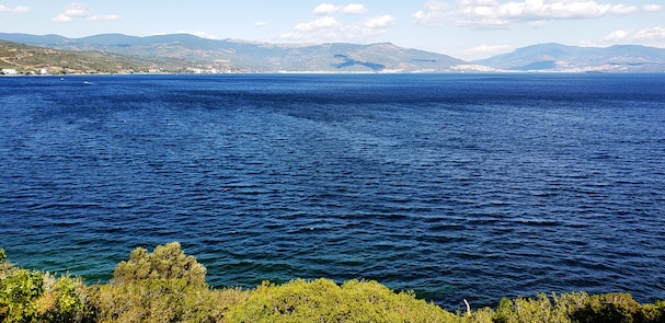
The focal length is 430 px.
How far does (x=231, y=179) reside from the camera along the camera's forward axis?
2701 inches

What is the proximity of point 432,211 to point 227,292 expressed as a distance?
105ft

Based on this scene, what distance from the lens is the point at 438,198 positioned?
59.4m

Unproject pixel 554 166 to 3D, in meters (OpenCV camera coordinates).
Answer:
(39.26, 0.98, 75.46)

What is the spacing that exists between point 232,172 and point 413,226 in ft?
114

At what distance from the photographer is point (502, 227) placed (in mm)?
50474

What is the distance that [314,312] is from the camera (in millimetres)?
20301

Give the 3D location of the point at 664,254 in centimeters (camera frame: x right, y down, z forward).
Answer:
(3420, 960, 4398)

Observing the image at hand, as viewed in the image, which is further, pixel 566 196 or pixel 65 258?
pixel 566 196

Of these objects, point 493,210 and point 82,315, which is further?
point 493,210

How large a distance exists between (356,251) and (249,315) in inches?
992

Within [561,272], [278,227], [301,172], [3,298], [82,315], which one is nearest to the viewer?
[3,298]

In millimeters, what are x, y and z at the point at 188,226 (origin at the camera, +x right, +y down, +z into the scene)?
(-16591, 7482, 49869)

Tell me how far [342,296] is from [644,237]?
4323cm

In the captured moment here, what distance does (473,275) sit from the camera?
4042 centimetres

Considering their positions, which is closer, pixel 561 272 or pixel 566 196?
pixel 561 272

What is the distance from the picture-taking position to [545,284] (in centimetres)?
3912

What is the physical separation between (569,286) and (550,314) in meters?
18.3

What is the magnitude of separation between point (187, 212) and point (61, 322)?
119ft

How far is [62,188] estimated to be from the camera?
61649 mm

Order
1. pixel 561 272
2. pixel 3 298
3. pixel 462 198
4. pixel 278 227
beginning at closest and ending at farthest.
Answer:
pixel 3 298 → pixel 561 272 → pixel 278 227 → pixel 462 198

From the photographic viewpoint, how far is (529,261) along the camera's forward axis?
141ft

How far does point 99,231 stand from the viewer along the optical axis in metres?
47.5
